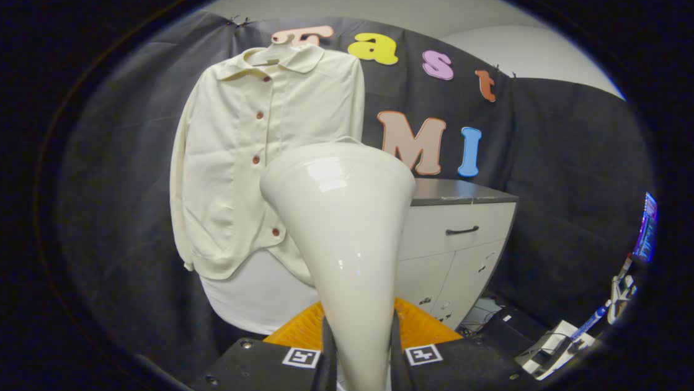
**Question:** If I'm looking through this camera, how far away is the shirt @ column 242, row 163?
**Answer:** 35.4 cm

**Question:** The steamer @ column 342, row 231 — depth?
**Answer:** 10.6 cm

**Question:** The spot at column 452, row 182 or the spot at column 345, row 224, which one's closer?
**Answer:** the spot at column 345, row 224

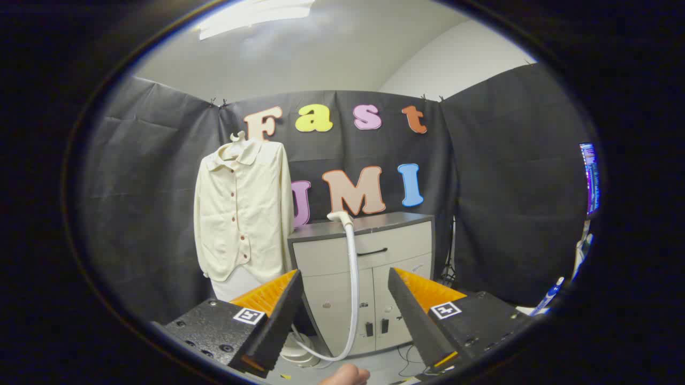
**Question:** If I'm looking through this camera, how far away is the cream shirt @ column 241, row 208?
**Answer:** 55.1 cm

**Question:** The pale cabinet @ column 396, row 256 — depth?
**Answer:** 58.8 cm

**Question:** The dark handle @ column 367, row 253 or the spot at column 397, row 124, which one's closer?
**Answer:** the dark handle @ column 367, row 253

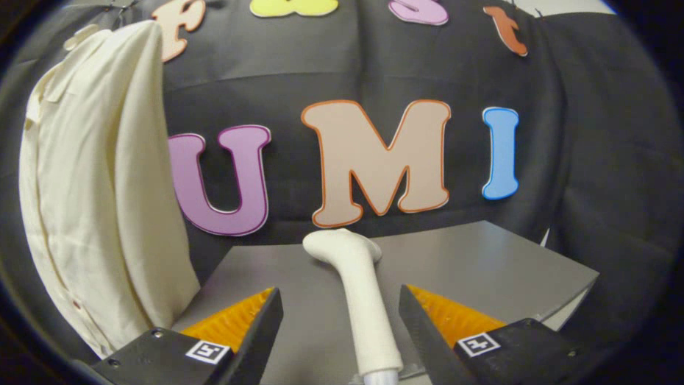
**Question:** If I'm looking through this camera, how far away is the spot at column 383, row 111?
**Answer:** 51.6 cm

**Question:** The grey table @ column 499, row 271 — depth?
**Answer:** 26.6 cm

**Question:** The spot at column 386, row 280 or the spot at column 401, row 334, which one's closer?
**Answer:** the spot at column 401, row 334

